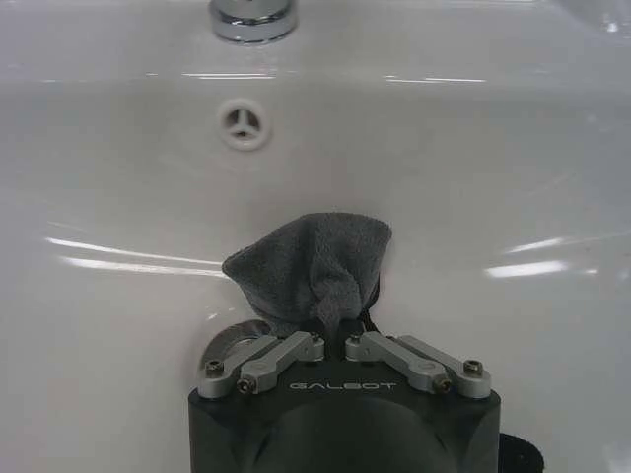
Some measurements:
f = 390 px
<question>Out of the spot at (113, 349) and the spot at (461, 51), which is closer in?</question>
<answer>spot at (461, 51)</answer>
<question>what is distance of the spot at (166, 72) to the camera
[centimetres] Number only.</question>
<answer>20.4</answer>
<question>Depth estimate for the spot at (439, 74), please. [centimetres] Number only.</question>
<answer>19.7</answer>
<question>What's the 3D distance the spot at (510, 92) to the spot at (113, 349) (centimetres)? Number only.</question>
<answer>27.0</answer>
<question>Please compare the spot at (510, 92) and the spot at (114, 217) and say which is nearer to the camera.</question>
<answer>spot at (510, 92)</answer>
